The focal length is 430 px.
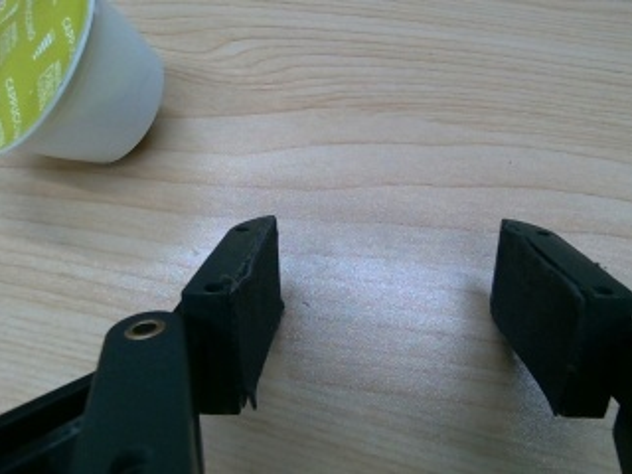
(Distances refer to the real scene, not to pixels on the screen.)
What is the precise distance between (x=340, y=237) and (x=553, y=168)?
2.73 inches

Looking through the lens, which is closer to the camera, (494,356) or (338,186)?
(494,356)

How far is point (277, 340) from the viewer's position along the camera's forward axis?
106 mm

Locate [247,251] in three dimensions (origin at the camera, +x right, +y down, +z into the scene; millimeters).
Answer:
(-12, 3, 81)

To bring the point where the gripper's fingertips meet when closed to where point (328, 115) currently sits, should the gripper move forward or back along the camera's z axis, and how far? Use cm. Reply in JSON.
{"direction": "forward", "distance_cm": 3.0}

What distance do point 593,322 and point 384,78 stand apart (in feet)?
0.369

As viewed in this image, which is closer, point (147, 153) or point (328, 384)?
point (328, 384)

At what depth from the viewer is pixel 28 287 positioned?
0.117 m

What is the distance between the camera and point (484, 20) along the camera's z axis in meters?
0.161

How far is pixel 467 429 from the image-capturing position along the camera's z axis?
92 mm

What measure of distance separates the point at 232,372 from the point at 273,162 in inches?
2.95

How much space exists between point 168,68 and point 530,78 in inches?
5.03

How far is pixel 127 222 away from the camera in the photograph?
0.125 meters

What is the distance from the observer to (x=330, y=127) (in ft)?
0.453

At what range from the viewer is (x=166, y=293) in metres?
0.114

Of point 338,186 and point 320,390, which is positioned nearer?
point 320,390

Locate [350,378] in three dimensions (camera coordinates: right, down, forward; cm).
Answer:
(0.8, 3.3, 10.0)

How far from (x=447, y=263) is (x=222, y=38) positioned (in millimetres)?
118

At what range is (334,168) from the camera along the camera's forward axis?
130 millimetres

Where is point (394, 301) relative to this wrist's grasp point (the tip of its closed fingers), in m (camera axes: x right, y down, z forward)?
(0.001, 0.010, -0.003)

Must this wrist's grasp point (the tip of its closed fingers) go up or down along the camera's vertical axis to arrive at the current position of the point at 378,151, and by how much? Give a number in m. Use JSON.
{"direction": "up", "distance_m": 0.033}

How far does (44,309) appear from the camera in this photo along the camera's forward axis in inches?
4.49

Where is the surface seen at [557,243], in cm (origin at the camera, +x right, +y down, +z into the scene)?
(4.5, 0.1, 7.5)

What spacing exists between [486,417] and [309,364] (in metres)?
0.042

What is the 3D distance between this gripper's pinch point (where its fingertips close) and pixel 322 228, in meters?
0.021
